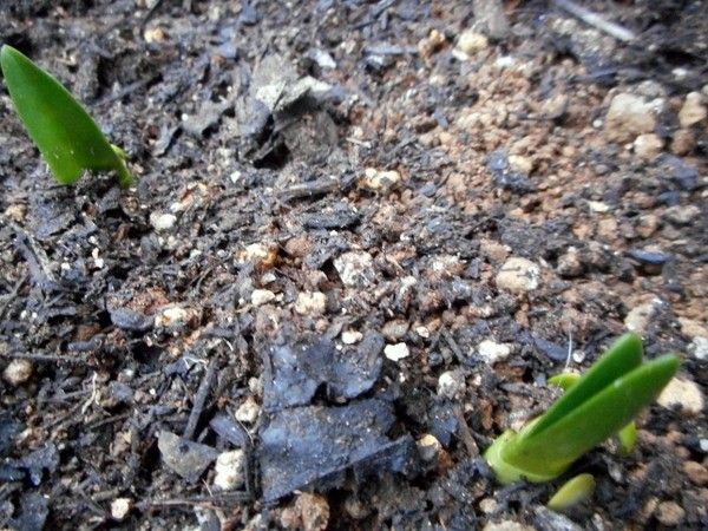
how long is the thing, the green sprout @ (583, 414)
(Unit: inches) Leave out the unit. 1.1
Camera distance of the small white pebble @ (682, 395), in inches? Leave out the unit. 6.2
